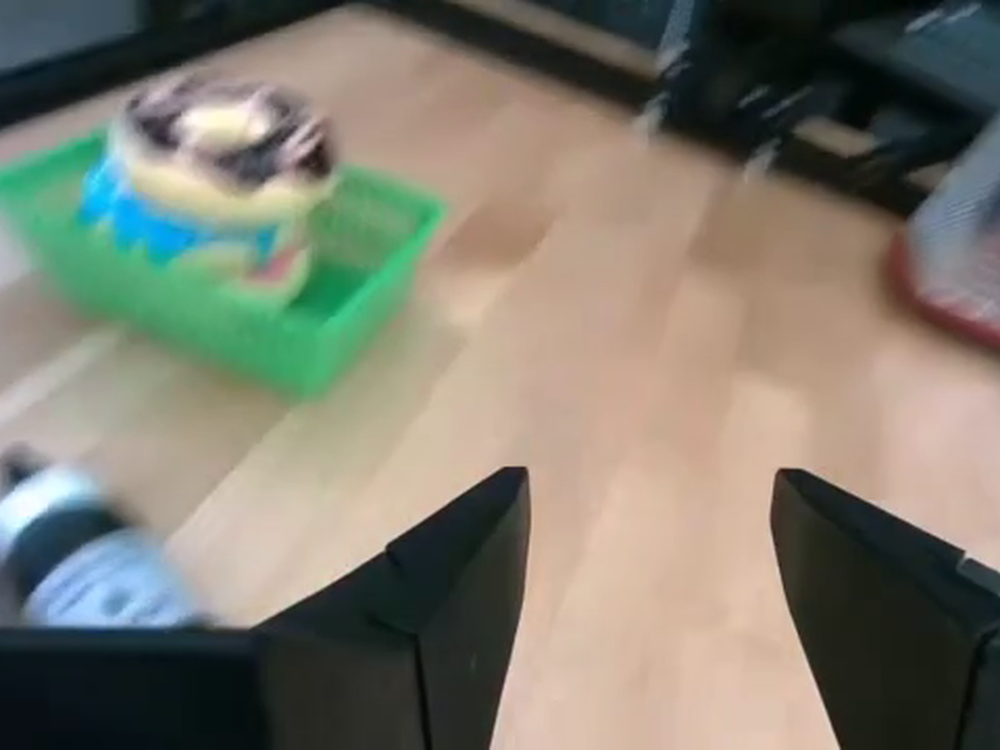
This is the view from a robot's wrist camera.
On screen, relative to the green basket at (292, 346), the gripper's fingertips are lower.
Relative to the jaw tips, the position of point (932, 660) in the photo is lower.
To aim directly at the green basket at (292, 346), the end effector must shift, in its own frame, down.
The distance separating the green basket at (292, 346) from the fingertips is 20.4 centimeters.
